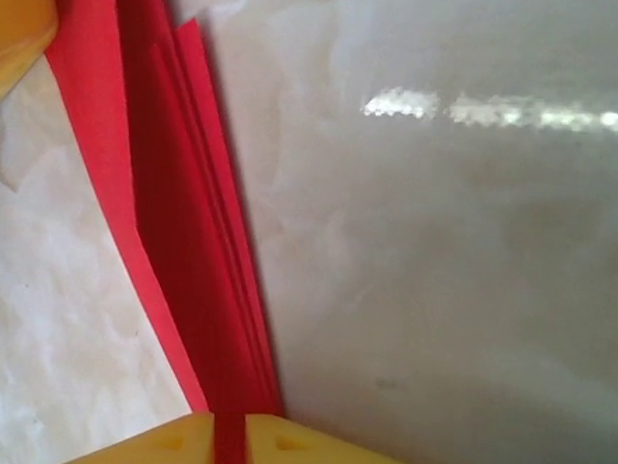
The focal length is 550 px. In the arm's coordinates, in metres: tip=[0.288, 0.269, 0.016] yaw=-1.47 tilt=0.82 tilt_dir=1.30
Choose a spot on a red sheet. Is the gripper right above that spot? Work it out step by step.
Red sheet: at (132, 72)
Spot straight below the gripper: (244, 434)
Error right in the picture: about -0.026 m
Error up in the picture: about 0.062 m
Picture right, in the arm's axes = (cos(yaw), sin(yaw)) = (cos(-1.47), sin(-1.47)) = (0.101, -0.995)
Picture up, in the arm's axes = (-sin(yaw), cos(yaw)) = (0.995, 0.101)
Move = error right * picture right + error up * picture up = -0.026 * (0.101, -0.995) + 0.062 * (0.995, 0.101) = (0.059, 0.032) m
Goal = tip + move = (0.288, 0.269) + (0.059, 0.032) = (0.347, 0.301) m
Distance to move = sqrt(0.059^2 + 0.032^2) = 0.067 m
Lined up (within 0.02 m)? 0.067 >= 0.02, so no
